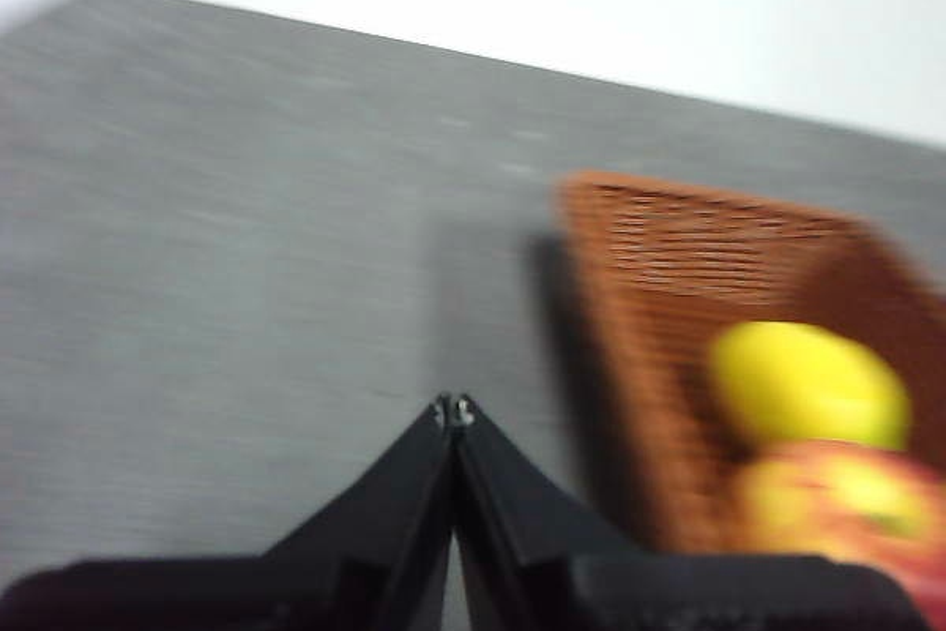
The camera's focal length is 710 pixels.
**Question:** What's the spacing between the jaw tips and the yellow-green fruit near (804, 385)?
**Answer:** Roughly 20.2 centimeters.

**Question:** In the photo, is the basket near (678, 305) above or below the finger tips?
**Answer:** Above.

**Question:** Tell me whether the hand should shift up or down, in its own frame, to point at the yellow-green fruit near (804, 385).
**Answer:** Down.

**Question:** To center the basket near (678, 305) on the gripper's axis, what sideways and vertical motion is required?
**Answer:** 12.5 centimeters right / 8.5 centimeters down.

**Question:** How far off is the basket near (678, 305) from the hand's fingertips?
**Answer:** Roughly 30.4 centimeters.

